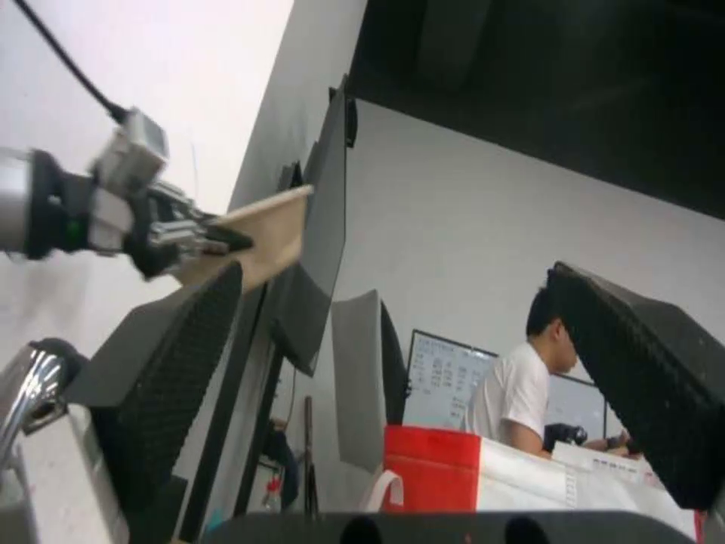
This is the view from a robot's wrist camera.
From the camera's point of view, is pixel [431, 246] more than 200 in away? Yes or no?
no
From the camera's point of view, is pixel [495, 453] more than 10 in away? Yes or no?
yes
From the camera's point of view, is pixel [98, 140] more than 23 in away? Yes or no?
yes
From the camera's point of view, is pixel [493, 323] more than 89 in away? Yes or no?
yes
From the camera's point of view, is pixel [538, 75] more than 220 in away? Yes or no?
no
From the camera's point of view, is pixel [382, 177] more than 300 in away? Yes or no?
no
